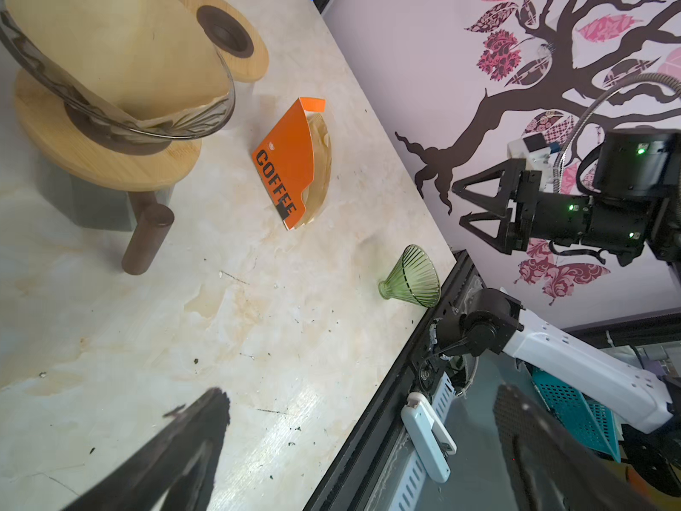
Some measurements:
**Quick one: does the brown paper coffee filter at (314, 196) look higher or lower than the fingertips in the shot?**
higher

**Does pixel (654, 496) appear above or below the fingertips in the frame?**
below

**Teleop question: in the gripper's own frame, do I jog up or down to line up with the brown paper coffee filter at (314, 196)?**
down

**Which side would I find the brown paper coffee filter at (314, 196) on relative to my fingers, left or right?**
left

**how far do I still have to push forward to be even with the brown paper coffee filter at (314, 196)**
12.1in

